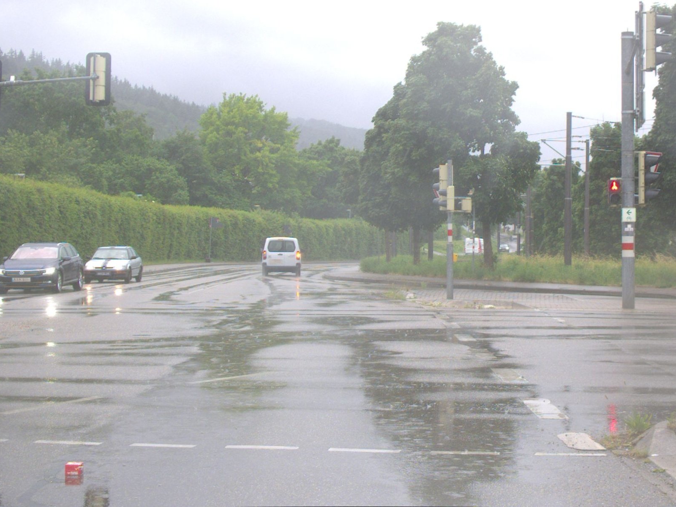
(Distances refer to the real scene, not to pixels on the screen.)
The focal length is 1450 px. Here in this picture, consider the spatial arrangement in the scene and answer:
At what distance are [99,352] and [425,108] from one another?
3556 cm

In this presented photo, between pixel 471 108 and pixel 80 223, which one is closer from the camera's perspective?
pixel 471 108

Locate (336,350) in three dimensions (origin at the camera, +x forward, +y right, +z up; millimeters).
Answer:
(19164, -23, -1269)

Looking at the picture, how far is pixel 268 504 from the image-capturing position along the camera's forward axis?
815 centimetres

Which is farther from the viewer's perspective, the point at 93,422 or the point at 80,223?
the point at 80,223

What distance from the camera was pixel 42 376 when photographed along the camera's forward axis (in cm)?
1557

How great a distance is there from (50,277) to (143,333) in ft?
66.0

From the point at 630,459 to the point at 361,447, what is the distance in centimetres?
192

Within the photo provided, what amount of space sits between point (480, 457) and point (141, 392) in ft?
15.8

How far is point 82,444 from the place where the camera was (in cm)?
1039

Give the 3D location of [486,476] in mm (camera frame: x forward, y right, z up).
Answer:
(8909, 911, -1365)

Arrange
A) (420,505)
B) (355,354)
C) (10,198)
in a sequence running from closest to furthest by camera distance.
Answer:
(420,505), (355,354), (10,198)

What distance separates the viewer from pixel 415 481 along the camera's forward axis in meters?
8.90

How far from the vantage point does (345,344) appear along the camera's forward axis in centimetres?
1952

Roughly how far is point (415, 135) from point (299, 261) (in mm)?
15215

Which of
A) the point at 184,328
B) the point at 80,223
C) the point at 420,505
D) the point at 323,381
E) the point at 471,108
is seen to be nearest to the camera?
the point at 420,505

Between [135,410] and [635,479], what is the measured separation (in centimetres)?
500

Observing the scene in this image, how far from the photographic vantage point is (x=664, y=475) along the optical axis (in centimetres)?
908

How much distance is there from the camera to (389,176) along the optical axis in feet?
209

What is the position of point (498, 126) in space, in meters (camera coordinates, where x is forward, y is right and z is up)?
(52.13, 5.79, 4.56)

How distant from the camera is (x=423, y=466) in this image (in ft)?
31.1

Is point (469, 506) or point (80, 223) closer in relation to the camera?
point (469, 506)

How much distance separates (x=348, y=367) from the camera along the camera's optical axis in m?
16.7
